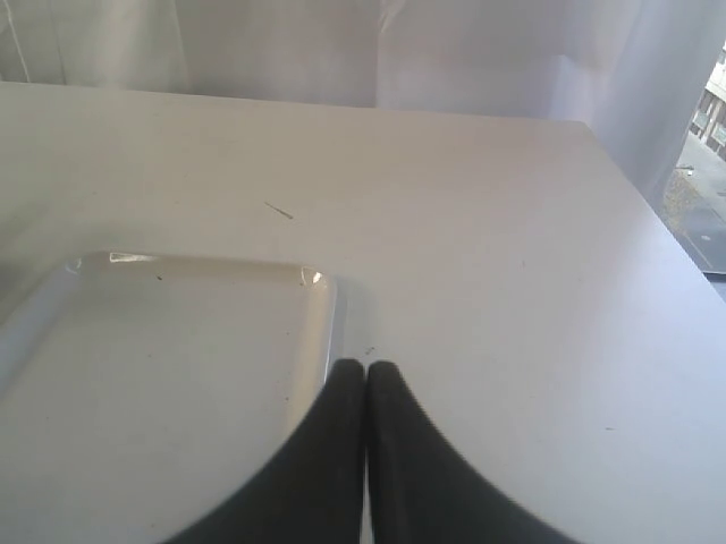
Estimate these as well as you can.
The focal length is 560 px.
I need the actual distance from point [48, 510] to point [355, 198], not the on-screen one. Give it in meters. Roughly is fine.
I'd say 0.33 meters.
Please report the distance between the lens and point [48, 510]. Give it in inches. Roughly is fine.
It's 10 inches away.
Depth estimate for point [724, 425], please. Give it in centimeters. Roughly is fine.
The camera is 32 centimeters from point [724, 425].
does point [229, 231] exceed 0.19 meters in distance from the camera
yes
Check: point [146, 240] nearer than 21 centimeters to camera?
no
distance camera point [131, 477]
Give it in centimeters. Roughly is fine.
27 centimeters or so.
